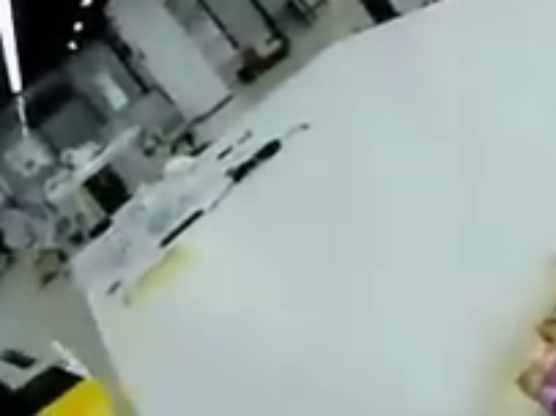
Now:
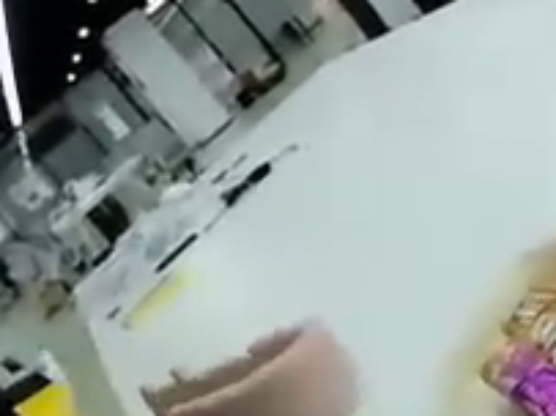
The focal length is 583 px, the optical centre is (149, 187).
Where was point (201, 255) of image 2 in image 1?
[207, 232]
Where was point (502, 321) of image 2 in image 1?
[538, 325]
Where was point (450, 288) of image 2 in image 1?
[478, 286]
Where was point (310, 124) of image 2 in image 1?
[319, 105]
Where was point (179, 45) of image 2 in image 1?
[182, 17]
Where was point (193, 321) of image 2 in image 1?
[200, 302]
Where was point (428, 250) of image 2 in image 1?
[453, 244]
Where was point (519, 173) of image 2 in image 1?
[548, 170]
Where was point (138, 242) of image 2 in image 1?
[140, 214]
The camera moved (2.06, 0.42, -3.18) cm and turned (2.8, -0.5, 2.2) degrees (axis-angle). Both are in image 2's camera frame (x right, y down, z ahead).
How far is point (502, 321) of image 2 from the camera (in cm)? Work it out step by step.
Match in image 1: (538, 325)
Lens distortion: too large to triangulate
Estimated depth ≈ 32.9 cm
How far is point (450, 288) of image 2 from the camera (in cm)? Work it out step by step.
Match in image 1: (478, 286)
Lens distortion: too large to triangulate
Estimated depth ≈ 43.8 cm
